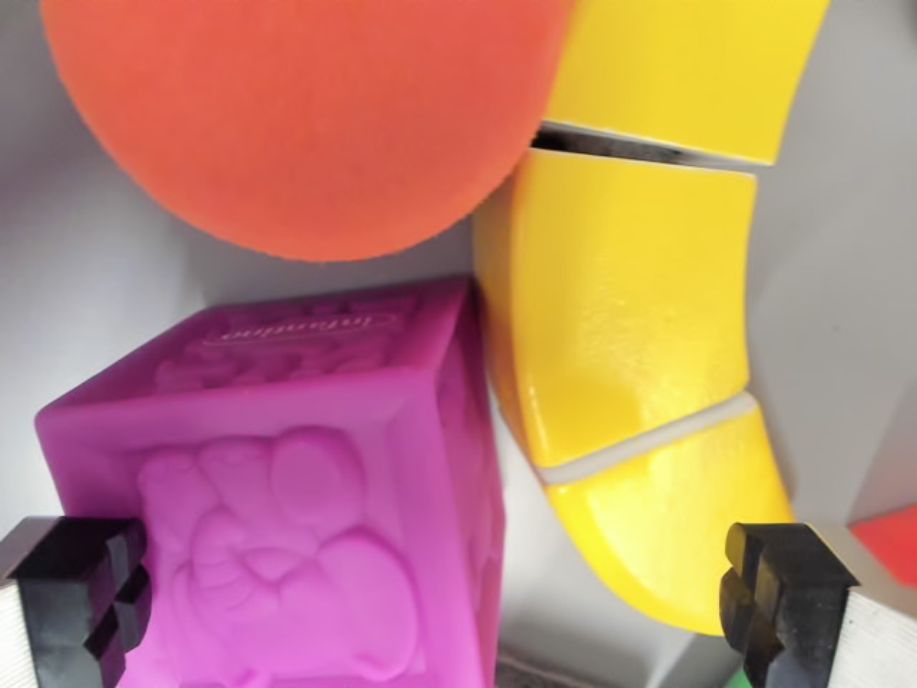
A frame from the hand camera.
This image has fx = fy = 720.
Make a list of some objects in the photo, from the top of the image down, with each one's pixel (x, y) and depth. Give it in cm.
- red object: [305, 129]; 7.1 cm
- purple rubber block: [314, 483]; 9.5 cm

